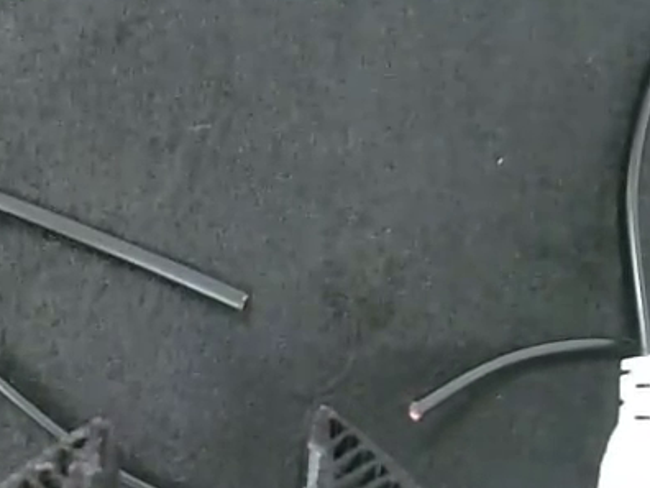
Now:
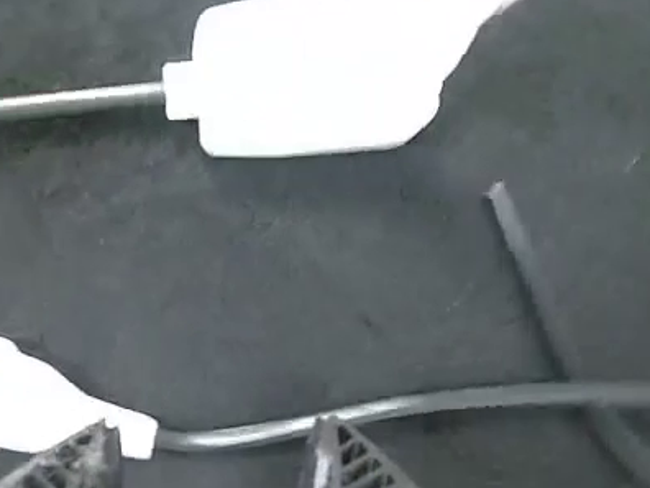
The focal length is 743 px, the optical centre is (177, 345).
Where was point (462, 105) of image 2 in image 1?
out of view
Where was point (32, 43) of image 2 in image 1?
out of view
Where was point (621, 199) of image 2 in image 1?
[74, 265]
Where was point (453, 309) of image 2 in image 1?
out of view
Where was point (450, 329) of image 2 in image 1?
out of view
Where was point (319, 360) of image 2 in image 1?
out of view
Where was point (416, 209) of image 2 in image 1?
out of view
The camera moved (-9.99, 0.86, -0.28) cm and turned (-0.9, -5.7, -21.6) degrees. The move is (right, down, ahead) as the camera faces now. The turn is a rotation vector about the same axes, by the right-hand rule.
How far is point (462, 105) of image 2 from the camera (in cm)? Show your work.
Match in image 1: out of view, so can't triangulate
Depth by eye: about 17.2 cm
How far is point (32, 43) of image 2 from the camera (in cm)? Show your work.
Match in image 1: out of view, so can't triangulate
Depth by eye: about 17.1 cm
